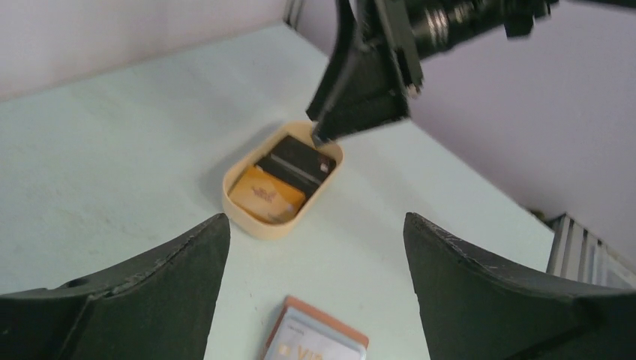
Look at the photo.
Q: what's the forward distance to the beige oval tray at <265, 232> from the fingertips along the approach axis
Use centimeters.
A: around 11 centimeters
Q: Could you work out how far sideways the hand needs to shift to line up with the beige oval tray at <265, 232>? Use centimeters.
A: 6 centimeters to the left
